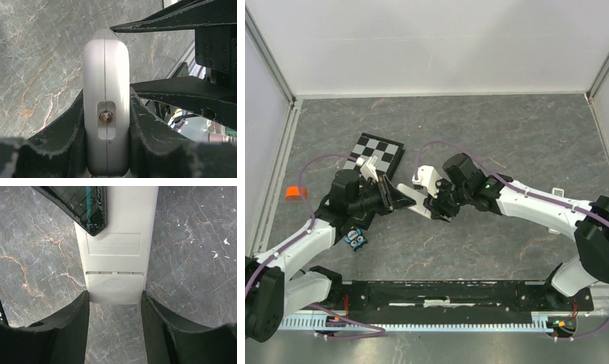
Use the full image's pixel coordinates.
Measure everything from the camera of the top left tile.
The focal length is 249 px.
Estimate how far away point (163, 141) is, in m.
0.073
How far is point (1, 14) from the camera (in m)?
0.222
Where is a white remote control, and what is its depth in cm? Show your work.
Location: (105, 94)
Edge pixels: (83, 103), (129, 102)
Size in the image = sqrt((129 - 83)^2 + (103 - 102)^2) = 46 px
Actual size ≈ 1.6 cm
Distance = focal length * actual size / size in the image = 249 * 1.6 / 46 = 8.7 cm
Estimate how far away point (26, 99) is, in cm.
24.6
